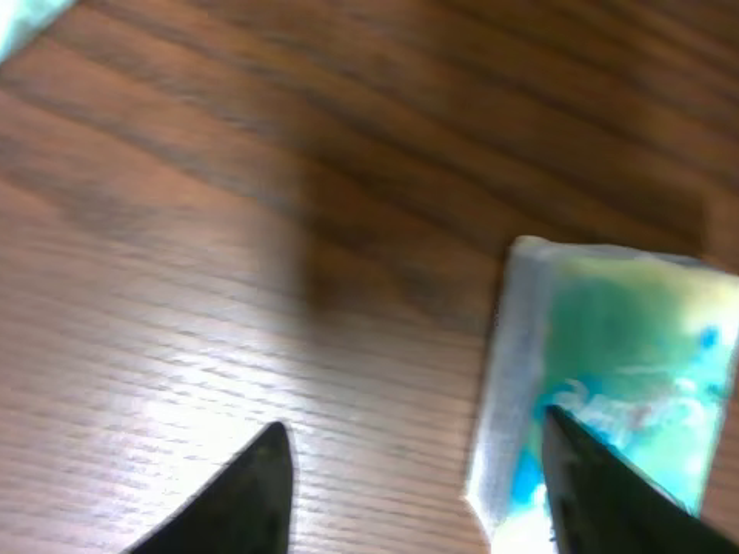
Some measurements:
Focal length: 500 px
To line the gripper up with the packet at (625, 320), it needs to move 0.047 m to the right.
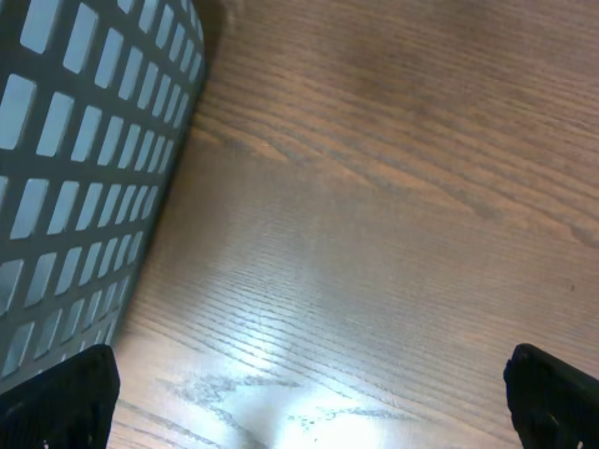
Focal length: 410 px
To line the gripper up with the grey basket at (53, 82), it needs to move 0.100 m to the left.
